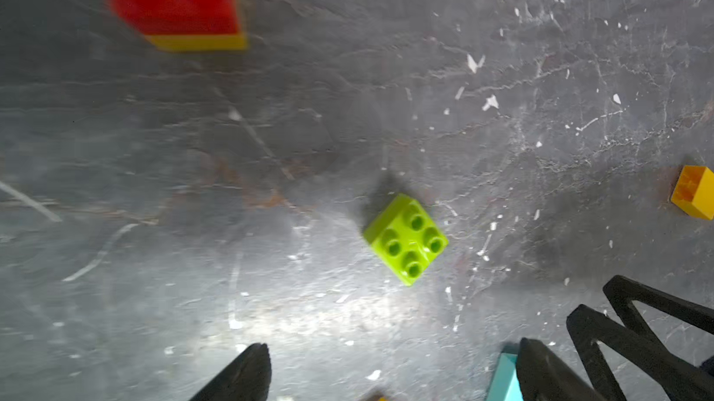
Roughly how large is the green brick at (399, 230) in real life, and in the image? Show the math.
Physical size ≈ 3.5 cm
Endpoints: (382, 212), (429, 263)
Size in pixels = √((429 - 382)² + (263 - 212)²) = 69 px
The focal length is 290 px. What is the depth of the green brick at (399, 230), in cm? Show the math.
Depth = focal length · physical size / size in pixels = 290 · 3.5 / 69 = 14.7 cm
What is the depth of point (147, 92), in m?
0.118
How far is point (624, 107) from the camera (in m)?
0.216
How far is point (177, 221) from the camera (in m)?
0.128
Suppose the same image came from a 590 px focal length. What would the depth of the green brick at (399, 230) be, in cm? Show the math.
Depth = focal length · physical size / size in pixels = 590 · 3.5 / 69 = 29.9 cm
